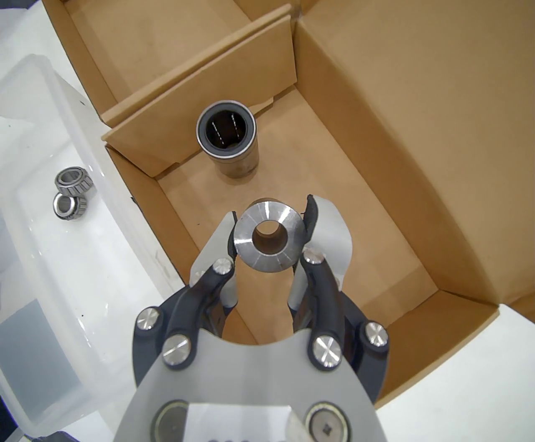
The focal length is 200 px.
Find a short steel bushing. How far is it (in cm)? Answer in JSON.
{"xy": [249, 236], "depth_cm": 10.8}
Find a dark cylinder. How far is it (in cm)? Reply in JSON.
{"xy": [228, 137], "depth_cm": 19.3}
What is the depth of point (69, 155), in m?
0.246
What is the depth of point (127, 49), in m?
0.246
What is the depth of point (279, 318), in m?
0.216
